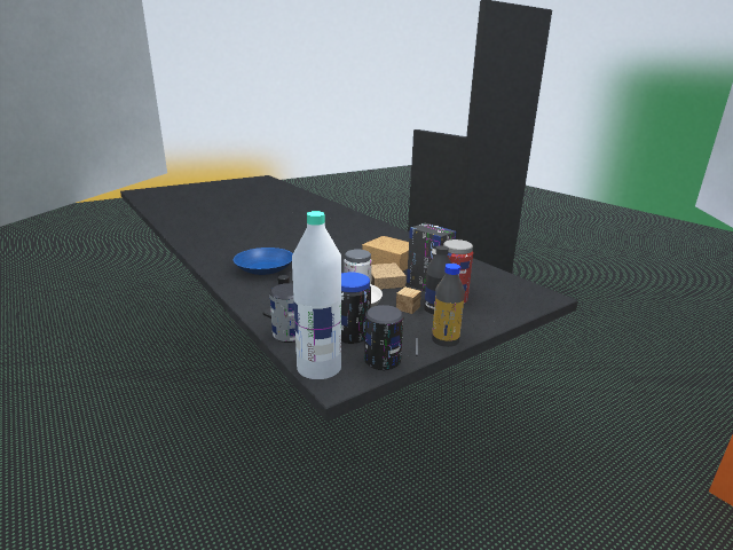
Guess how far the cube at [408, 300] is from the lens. Around 112.4 centimeters
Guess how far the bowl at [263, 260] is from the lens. Around 141.6 centimeters
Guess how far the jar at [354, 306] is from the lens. Around 96.1 centimeters
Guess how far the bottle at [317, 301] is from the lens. Around 81.8 centimeters
